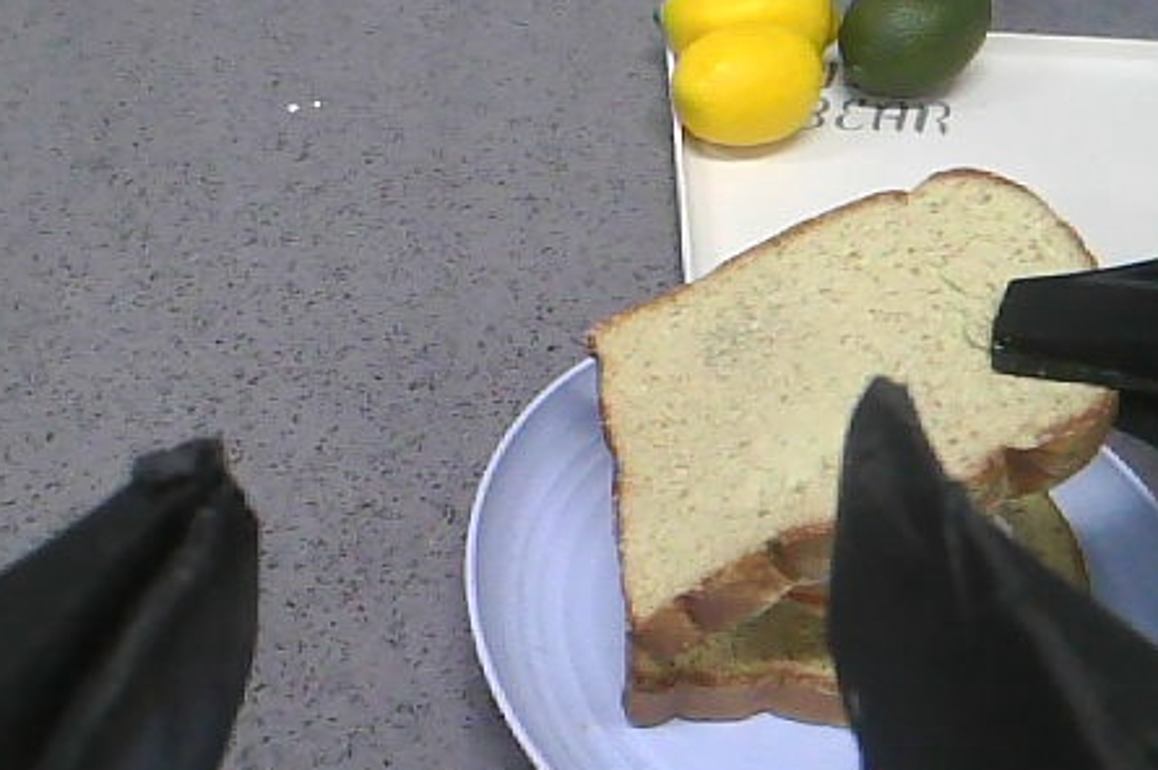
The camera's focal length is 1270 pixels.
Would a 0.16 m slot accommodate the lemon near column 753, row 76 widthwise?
Yes
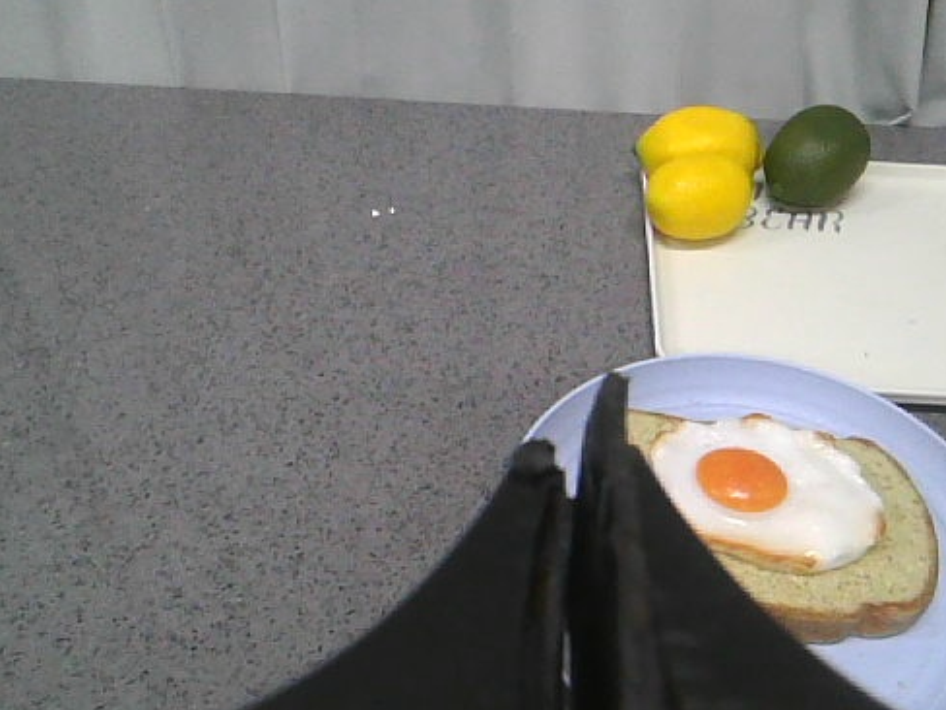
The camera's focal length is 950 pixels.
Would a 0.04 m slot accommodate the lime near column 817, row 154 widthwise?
No
